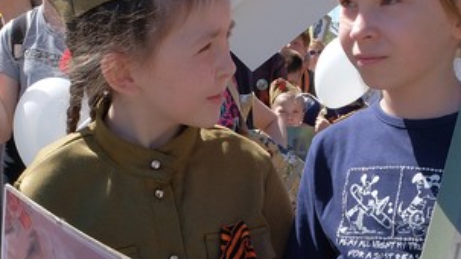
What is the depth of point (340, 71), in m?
5.395
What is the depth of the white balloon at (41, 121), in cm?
341.6
